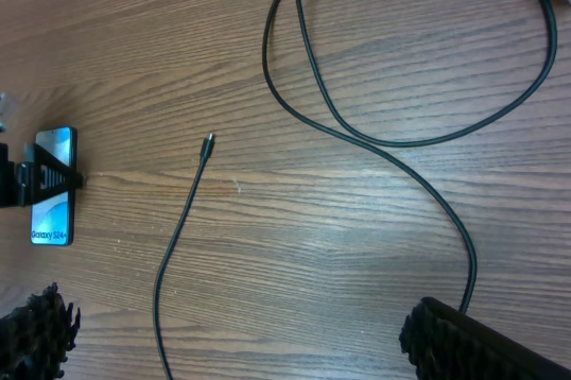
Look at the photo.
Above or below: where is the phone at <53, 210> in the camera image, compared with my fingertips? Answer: above
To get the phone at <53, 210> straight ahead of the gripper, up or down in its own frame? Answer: down
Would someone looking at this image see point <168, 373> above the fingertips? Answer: no
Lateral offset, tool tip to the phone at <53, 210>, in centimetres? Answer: left: 25.7 cm
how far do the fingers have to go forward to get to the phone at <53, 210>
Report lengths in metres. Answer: approx. 0.323 m
